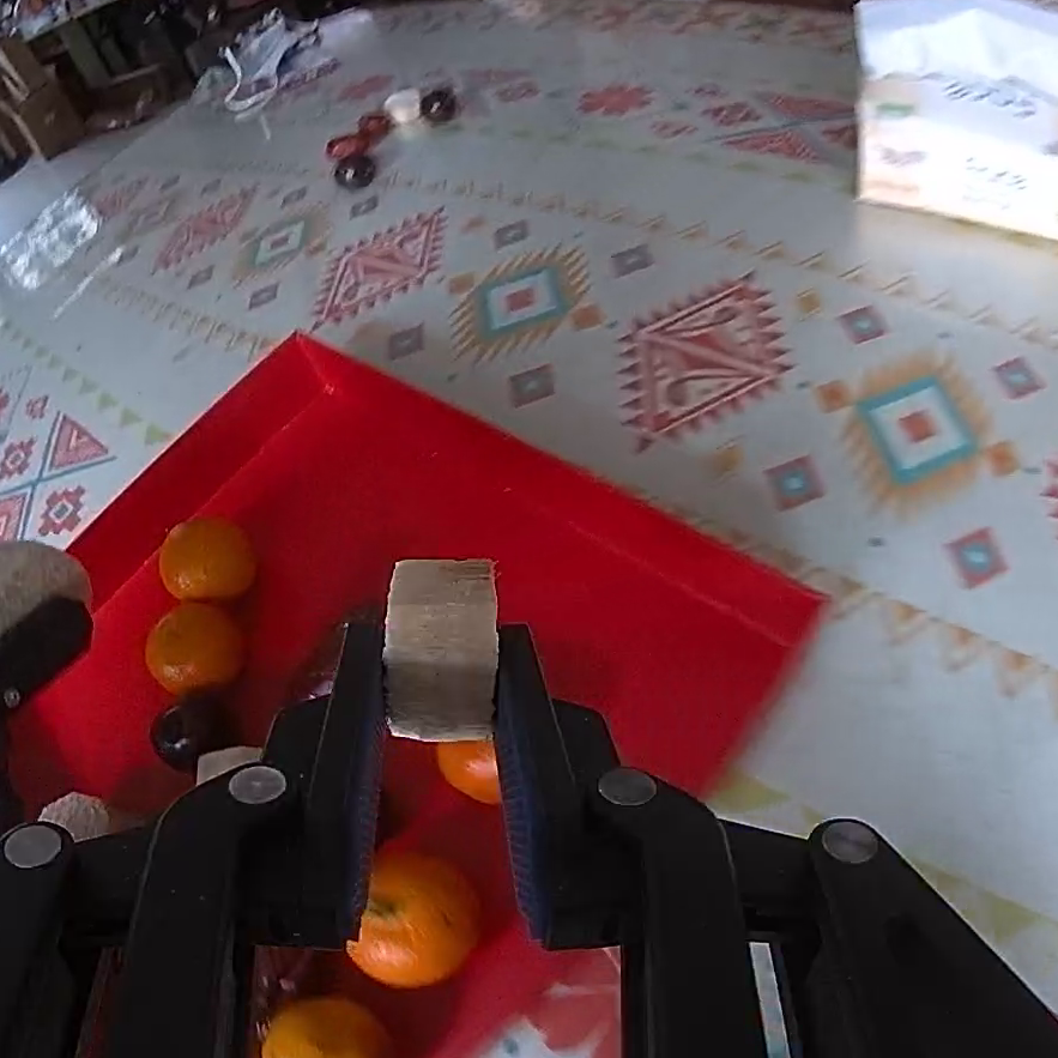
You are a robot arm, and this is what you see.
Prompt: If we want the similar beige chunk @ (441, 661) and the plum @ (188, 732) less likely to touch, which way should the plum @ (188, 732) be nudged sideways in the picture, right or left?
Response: left

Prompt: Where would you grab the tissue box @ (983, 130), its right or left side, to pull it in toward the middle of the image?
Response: left

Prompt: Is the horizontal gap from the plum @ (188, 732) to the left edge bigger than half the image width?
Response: no

